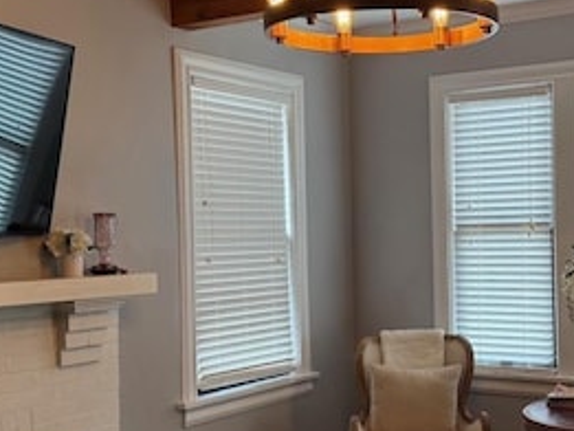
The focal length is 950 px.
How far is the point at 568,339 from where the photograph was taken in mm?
4704

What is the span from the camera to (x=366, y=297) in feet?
17.8

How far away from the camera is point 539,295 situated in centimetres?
485

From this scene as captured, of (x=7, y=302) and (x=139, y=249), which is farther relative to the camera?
(x=139, y=249)

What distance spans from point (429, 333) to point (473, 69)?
1.43 meters

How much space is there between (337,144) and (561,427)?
7.08 feet

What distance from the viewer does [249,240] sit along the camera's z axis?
4.76 m

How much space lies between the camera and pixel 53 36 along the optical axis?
12.5 ft

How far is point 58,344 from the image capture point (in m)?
3.70

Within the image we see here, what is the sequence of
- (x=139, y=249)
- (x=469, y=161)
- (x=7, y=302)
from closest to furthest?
(x=7, y=302) < (x=139, y=249) < (x=469, y=161)

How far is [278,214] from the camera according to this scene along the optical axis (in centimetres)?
496

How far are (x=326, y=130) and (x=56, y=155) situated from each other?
6.82 ft

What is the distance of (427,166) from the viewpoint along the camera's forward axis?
521 centimetres

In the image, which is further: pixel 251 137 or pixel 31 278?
pixel 251 137

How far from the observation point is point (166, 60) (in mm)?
4274

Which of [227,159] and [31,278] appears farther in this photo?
[227,159]

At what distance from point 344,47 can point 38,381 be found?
175cm

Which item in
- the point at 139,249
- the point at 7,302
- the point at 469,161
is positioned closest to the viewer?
the point at 7,302

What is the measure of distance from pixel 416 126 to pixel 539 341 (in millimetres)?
1357

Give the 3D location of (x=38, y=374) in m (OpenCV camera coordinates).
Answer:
(-0.92, 0.60, 3.62)

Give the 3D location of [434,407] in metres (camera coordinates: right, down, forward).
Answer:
(0.71, 0.92, 4.50)

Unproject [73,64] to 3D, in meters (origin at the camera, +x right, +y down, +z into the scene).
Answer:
(-0.81, -0.58, 3.76)

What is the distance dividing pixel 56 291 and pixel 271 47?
194cm
